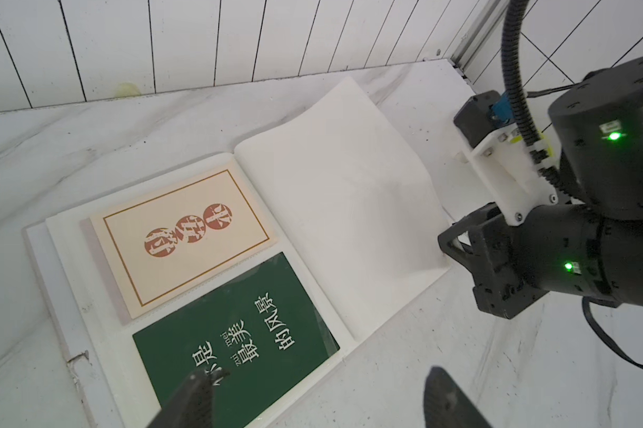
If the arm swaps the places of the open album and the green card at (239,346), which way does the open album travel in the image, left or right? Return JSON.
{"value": "left"}
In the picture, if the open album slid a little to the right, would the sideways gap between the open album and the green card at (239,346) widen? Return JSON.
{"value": "yes"}
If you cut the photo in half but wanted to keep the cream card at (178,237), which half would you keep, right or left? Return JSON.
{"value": "left"}
